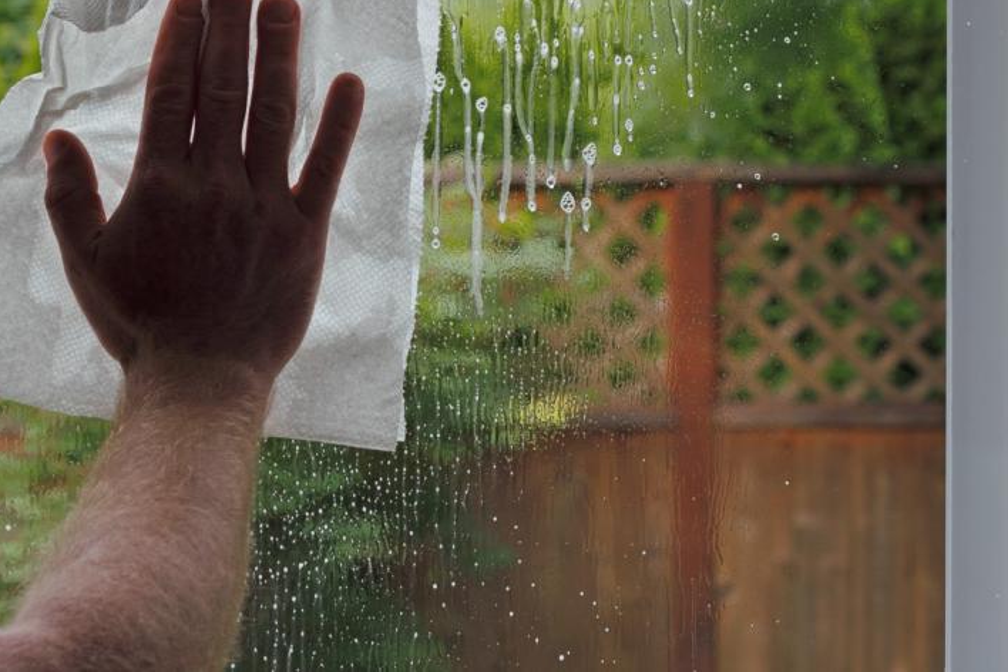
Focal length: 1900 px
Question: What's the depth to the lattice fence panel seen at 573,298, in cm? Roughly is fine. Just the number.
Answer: 367

